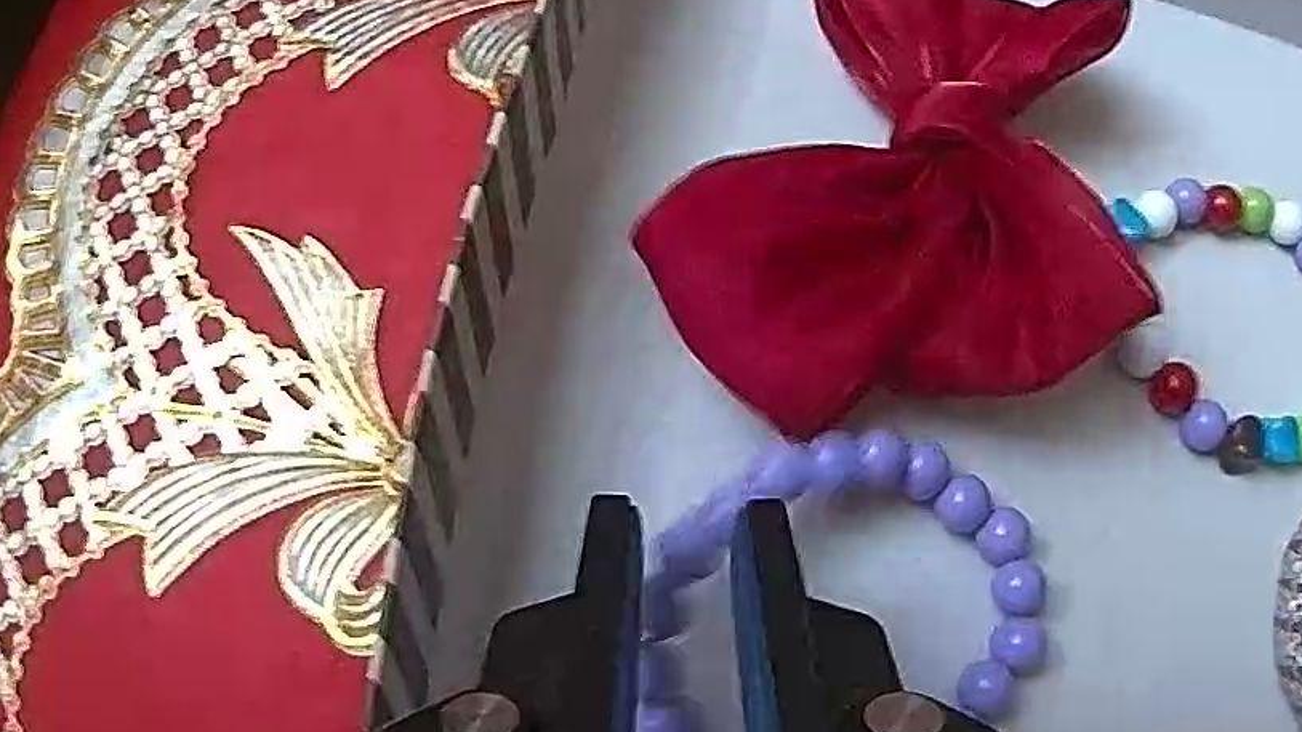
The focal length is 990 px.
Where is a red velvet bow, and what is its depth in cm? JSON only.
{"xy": [944, 258], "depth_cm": 15.2}
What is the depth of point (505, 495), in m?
0.148
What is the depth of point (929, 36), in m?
0.176
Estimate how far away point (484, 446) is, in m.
0.143
